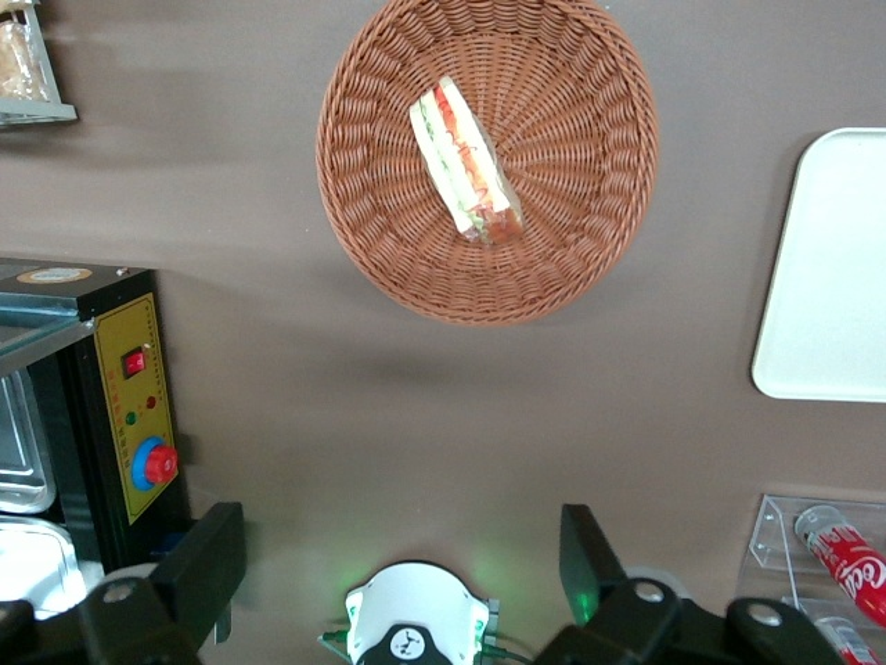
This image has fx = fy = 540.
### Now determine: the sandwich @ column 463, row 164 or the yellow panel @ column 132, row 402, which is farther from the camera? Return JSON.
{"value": "yellow panel"}

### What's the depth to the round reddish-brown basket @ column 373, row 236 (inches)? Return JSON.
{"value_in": 20.4}

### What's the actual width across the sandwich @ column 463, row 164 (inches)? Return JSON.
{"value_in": 2.1}

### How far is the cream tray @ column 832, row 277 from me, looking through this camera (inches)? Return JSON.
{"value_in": 20.7}

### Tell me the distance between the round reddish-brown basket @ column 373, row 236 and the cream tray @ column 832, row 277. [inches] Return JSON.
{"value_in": 17.9}

